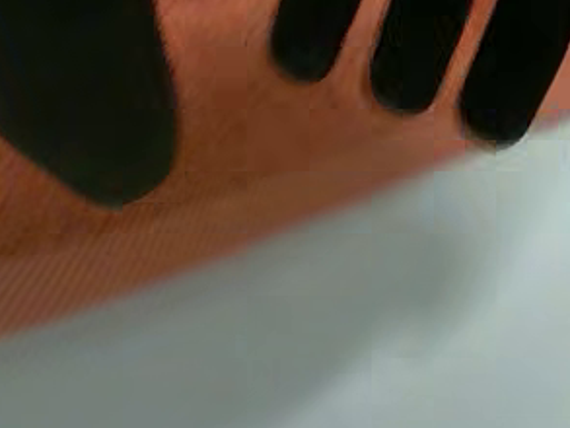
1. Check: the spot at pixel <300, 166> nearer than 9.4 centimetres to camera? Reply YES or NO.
NO.
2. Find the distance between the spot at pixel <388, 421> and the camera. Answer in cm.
19.5 centimetres.
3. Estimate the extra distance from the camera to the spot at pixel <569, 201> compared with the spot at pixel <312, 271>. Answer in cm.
5.7 centimetres.
